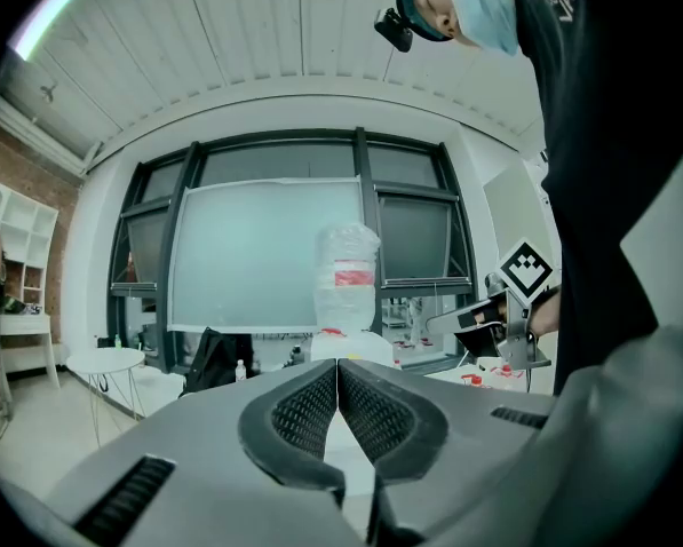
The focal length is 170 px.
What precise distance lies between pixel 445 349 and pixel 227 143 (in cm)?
319.2

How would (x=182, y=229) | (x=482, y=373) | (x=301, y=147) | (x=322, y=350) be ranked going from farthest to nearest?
(x=301, y=147) > (x=182, y=229) > (x=482, y=373) > (x=322, y=350)

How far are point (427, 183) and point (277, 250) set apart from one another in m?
1.68

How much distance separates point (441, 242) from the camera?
4.987 ft

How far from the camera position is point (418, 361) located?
142.6 cm

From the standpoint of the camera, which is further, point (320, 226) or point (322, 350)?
point (320, 226)

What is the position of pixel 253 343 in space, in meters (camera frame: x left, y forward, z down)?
(0.723, 1.260, 0.579)

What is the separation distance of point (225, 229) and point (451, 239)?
2104 millimetres

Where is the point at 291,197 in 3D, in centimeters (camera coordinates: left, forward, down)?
(43.5, 139.3, -66.4)

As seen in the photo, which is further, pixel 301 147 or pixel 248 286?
pixel 301 147

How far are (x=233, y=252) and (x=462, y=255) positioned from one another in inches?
79.89

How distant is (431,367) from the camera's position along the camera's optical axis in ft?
4.48

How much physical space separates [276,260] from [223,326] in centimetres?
70.7

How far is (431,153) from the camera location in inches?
66.54

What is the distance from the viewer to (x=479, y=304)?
199 mm

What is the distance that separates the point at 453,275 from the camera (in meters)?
1.51

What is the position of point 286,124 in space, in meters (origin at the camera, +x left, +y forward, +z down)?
(0.545, 1.376, -1.514)

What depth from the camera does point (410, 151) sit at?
1.68m

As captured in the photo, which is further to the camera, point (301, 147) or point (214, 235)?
point (301, 147)

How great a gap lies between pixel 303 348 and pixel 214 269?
996mm

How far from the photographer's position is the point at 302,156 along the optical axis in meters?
1.54

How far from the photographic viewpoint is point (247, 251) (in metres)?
1.30

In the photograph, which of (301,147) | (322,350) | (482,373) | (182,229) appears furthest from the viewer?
(301,147)
